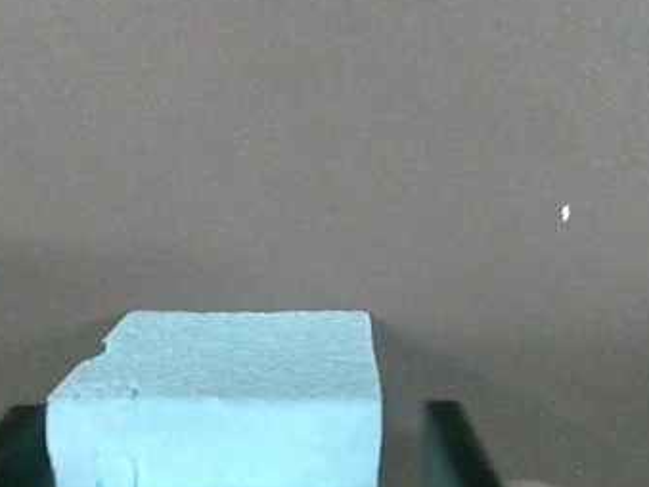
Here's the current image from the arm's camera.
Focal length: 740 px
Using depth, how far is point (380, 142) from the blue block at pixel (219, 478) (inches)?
Estimated: 3.2 inches.
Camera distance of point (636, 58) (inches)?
Depth: 6.7 inches.
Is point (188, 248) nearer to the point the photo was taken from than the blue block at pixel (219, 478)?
No
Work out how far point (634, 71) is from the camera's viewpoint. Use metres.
0.169 metres, roughly.
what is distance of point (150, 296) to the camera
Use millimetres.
It's about 176 millimetres away.
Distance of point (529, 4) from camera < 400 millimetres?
Yes
